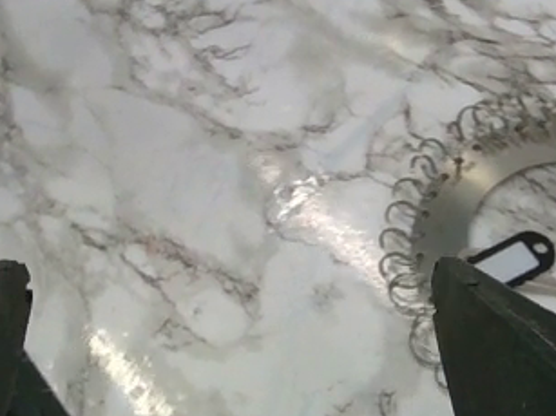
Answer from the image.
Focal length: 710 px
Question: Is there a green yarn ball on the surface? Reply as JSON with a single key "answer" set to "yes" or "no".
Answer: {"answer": "no"}

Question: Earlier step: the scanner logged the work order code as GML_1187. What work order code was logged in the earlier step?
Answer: GML_1187

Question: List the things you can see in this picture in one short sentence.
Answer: A marbled surface, a metal ring lined with wire hooks, a black-framed tag with a pale label, and two dark gripper fingers.

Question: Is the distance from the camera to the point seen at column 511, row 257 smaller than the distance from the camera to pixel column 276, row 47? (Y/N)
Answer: Y.

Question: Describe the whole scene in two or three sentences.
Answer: Two dark gripper fingers reach in from the lower corners over a glossy white surface with grey and brown marble veining. On the right, partly cut off by the edge of the view, is a flat metal ring with many small wire hooks or loops around its rim. A black-framed tag with a pale label lies by the ring's inner edge.

